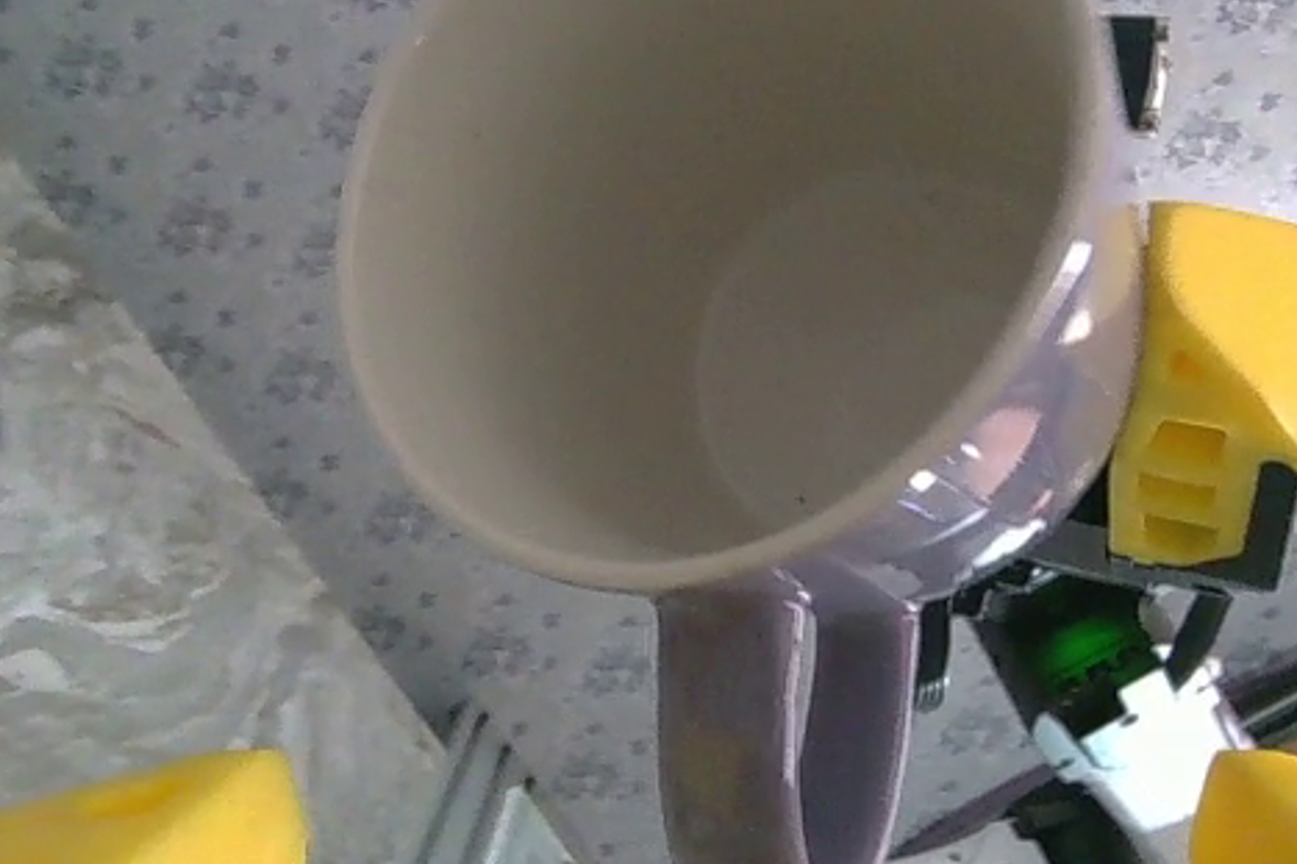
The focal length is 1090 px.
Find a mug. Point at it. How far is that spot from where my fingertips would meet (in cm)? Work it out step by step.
Where the fingertips would meet: pixel (745, 812), depth: about 9.3 cm
Mug: pixel (737, 226), depth: about 16.8 cm
Ahead = object depth - fingertip depth = 16.8 - 9.3 = 7.5 cm
Right of the fingertips: about 0.0 cm
Down from the fingertips: about -6.2 cm
Straight-line distance = sqrt(ahead^2 + right^2 + down^2) = sqrt(7.5^2 + 0.0^2 + (-6.2)^2) = 9.7 cm
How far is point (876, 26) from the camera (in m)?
0.14
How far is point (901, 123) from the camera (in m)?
0.15
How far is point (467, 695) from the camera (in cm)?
77.2
